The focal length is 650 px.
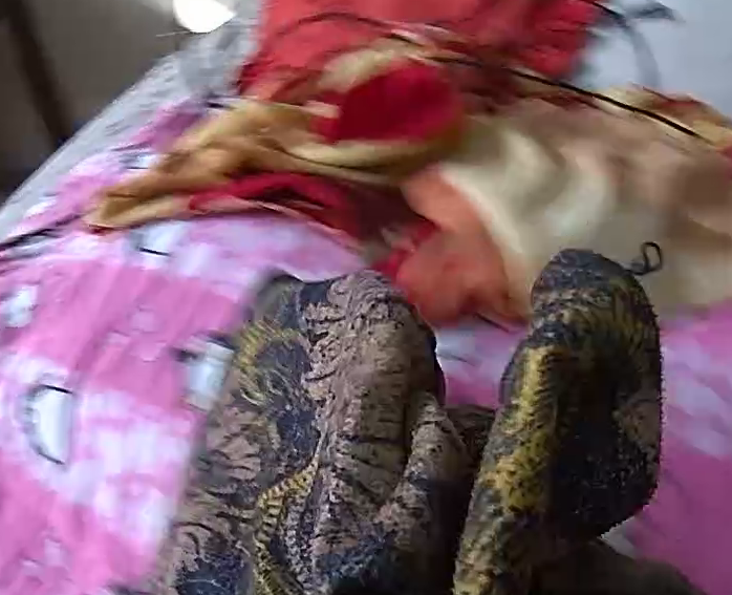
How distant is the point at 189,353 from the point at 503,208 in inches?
6.78

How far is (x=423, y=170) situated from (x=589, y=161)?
9.0 centimetres

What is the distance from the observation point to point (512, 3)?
0.57 m

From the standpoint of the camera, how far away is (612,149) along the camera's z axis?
330 mm

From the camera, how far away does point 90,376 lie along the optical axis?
1.104 ft

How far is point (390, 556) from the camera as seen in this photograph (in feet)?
0.30

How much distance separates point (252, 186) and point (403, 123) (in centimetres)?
9.1

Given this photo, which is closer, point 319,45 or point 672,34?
point 672,34

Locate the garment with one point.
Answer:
[302,451]

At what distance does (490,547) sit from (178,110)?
687 millimetres

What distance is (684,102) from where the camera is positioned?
0.48 meters

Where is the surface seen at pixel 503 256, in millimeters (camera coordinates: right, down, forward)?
(62, -19, 291)

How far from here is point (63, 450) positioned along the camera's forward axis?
32.4 cm

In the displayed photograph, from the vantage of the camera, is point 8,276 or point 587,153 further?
point 8,276

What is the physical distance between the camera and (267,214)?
375 mm

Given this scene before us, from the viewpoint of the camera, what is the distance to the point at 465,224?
0.31m

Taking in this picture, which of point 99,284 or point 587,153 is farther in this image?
point 99,284

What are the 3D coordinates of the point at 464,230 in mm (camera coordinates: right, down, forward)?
(46, -33, 306)
